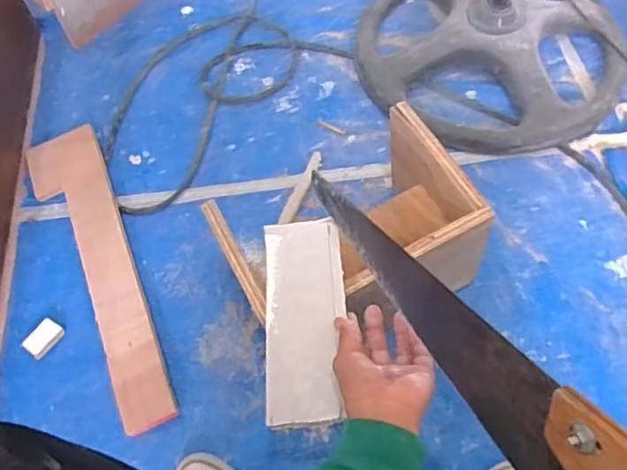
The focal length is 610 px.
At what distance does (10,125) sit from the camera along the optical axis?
1.008 m

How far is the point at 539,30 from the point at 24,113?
91.6 cm

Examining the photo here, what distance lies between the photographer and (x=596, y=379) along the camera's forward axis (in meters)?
0.813

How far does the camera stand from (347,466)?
18.02 inches

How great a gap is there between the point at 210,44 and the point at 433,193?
1.888 feet

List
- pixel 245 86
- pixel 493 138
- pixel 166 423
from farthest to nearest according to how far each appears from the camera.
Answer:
pixel 245 86 > pixel 493 138 > pixel 166 423

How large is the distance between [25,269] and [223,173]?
345 mm

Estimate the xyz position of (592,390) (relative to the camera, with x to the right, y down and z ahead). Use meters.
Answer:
(0.369, 0.206, 0.807)

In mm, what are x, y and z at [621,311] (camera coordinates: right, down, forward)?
(439, 109, 869)

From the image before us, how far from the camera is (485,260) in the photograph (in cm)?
89.5

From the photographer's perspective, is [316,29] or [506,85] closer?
[506,85]

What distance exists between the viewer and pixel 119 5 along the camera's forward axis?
119.5 cm

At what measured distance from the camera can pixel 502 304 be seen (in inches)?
33.81

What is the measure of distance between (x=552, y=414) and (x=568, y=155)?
723mm

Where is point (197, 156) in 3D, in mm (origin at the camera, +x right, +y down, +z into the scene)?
(-200, -135, 1050)

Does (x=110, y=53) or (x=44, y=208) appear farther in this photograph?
(x=110, y=53)

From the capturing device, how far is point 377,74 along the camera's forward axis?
1051mm

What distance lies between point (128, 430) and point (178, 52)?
2.307 ft

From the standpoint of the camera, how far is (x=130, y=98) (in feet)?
3.667

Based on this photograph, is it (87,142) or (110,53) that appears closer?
(87,142)

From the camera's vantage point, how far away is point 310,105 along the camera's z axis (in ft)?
3.548

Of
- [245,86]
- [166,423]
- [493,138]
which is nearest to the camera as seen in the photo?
[166,423]

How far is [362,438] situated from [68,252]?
26.26 inches
